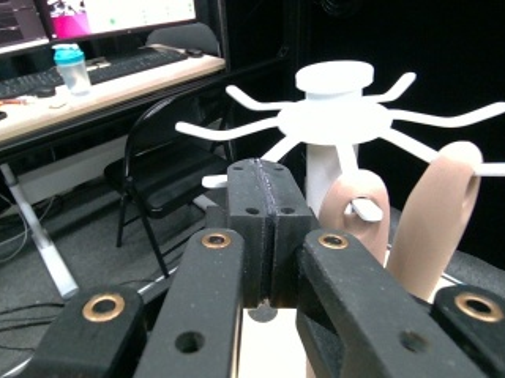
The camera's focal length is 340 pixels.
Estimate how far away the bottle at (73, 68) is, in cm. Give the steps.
Real span ≈ 8.0 cm
Edges: (59, 72), (83, 66)
Span in the image = √((83 − 59)² + (72 − 66)²) = 25 px
Distance from the camera = focal length × real span / span in the image = 340 × 8.0 / 25 = 108.8 cm
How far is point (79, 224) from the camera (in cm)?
177.4
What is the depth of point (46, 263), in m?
1.519
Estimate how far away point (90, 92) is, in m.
1.199
